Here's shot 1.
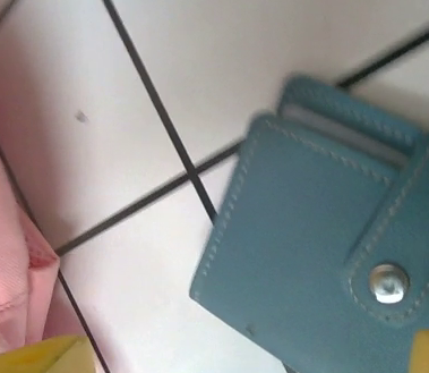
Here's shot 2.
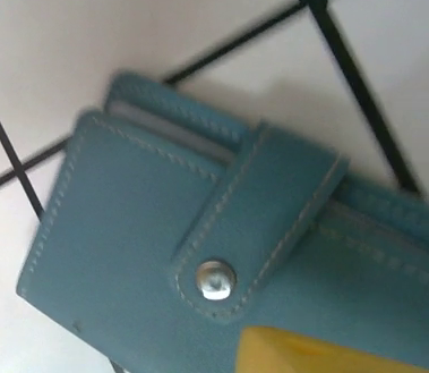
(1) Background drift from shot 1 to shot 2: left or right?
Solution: left
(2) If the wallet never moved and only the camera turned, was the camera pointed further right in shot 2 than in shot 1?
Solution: yes
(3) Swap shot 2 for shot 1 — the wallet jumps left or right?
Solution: right
